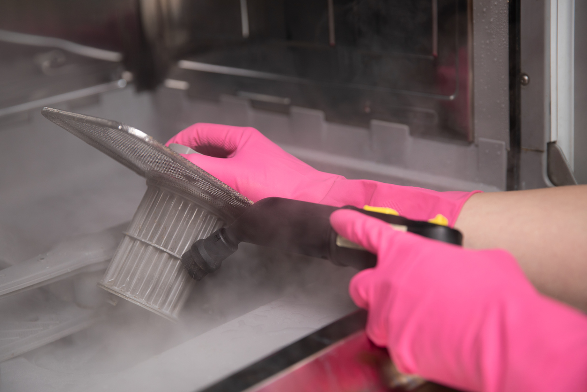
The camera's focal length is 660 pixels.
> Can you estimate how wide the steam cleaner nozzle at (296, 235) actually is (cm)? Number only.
4.3
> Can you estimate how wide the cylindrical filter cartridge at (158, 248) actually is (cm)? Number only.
7.3
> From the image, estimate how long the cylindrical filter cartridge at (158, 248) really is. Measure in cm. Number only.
11.5
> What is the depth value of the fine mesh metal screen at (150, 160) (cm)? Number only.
54.2
